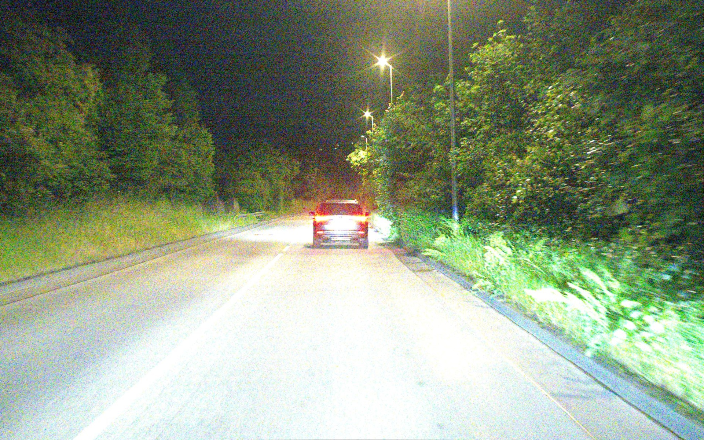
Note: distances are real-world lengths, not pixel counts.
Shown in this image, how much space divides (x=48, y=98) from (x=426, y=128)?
12.9m

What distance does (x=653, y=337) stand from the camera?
908 cm

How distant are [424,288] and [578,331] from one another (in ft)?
32.2

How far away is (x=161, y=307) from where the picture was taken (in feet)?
59.2

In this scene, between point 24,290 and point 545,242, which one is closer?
point 545,242

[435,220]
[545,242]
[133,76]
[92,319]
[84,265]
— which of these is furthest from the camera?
[133,76]

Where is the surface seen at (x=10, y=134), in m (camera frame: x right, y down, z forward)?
(-6.65, -1.59, 24.65)

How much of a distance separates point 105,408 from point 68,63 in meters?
23.4

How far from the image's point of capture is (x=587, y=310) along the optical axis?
11.1 meters

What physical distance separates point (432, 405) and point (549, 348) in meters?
4.08

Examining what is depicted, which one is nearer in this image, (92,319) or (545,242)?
(92,319)

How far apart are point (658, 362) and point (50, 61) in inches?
925

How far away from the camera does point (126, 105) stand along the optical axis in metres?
39.7

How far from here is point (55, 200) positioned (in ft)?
97.4

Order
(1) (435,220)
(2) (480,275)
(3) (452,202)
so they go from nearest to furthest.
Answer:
(2) (480,275) < (3) (452,202) < (1) (435,220)

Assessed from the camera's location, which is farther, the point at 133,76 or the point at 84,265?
the point at 133,76

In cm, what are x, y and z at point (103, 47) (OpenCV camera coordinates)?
(-785, -533, 4009)

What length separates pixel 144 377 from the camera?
35.7ft

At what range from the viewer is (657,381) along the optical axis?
9183mm

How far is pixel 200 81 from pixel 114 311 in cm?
4207

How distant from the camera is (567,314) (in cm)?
1352

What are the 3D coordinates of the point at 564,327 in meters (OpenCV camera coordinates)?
(2.28, 1.18, 13.37)

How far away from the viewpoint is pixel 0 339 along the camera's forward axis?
13471mm
